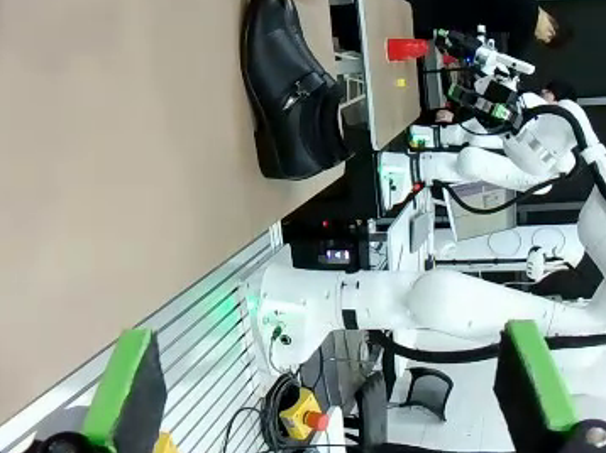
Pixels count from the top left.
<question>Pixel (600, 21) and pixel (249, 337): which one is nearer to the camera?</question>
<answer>pixel (249, 337)</answer>
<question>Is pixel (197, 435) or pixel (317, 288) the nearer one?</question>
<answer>pixel (197, 435)</answer>
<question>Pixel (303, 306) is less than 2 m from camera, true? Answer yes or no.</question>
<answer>yes</answer>
